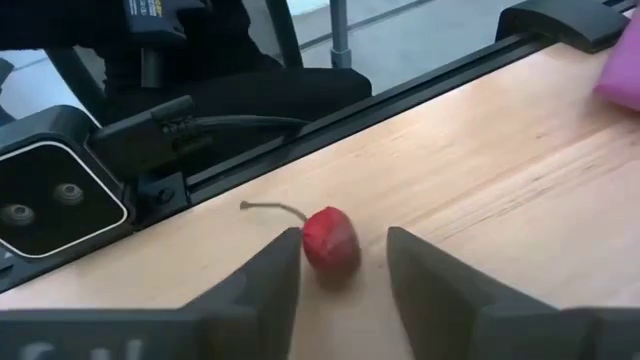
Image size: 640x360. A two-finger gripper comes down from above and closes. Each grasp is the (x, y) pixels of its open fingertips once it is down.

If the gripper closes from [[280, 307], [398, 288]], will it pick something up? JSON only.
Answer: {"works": false, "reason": "slips"}

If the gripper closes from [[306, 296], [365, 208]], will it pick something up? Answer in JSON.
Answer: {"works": true}

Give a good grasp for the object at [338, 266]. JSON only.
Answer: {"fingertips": [[282, 252], [388, 238]]}

